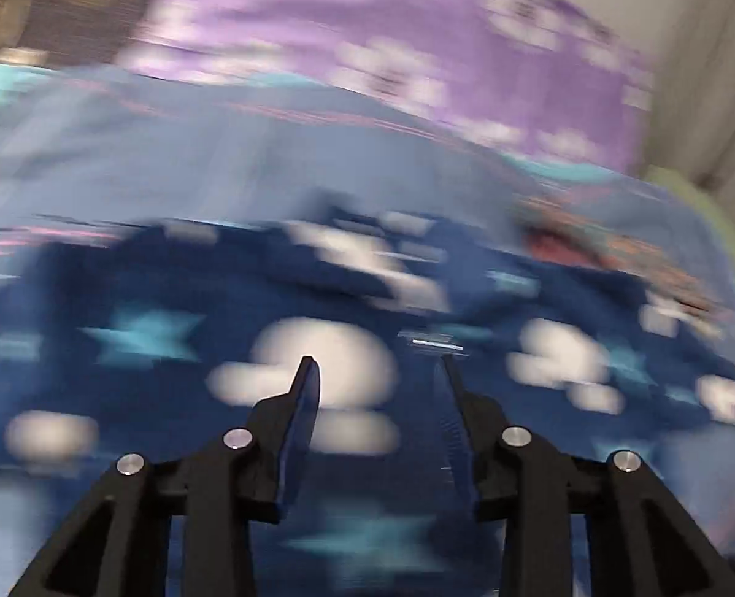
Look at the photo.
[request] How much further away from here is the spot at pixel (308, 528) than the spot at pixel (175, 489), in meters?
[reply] 0.085
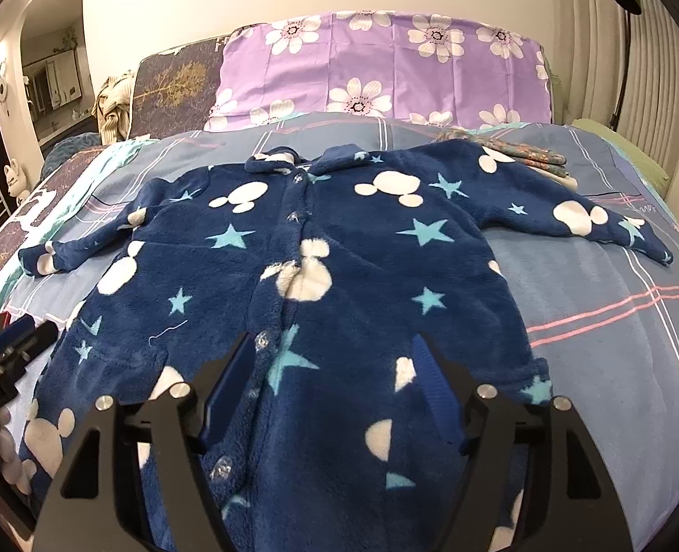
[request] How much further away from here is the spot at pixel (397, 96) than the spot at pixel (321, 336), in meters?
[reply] 0.685
